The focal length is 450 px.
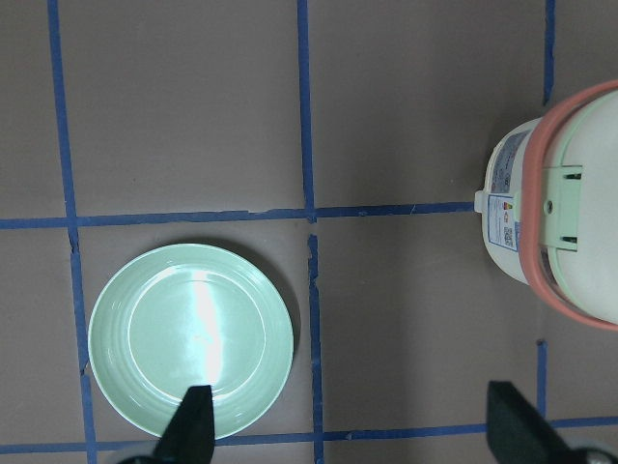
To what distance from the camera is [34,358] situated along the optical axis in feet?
1.54

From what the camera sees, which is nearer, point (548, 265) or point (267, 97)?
point (548, 265)

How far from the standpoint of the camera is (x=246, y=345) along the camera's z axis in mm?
471

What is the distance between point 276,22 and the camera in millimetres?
441

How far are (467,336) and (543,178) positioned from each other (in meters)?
0.22

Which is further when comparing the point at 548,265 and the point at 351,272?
the point at 351,272

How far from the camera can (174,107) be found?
1.468 ft

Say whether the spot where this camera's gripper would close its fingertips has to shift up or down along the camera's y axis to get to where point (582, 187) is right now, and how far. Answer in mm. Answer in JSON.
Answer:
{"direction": "up", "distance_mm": 87}

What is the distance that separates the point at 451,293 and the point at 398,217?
9.9 centimetres

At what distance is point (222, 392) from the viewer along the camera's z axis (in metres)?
0.47

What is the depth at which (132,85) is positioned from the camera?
17.49 inches

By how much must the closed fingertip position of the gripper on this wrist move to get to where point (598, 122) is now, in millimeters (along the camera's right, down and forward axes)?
(172, -129, 127)

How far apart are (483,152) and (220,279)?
301 mm

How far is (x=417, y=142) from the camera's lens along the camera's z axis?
0.46 metres

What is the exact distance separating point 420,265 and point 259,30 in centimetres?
28.9

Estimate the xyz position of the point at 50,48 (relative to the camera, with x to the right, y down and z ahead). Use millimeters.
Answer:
(-259, -180, 438)

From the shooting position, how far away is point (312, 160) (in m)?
0.46

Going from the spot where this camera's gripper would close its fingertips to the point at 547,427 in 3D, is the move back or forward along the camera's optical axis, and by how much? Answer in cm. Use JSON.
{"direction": "back", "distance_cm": 4.2}

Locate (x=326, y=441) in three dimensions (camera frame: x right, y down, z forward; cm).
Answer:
(1.5, 22.9, 48.7)

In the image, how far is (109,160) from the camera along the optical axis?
451 mm

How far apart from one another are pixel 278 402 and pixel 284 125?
0.963 ft

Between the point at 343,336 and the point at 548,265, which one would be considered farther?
the point at 343,336

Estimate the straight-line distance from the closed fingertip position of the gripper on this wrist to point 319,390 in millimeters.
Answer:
340

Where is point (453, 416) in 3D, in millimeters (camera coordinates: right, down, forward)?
(153, 202, 488)

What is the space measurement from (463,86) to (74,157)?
0.40 m
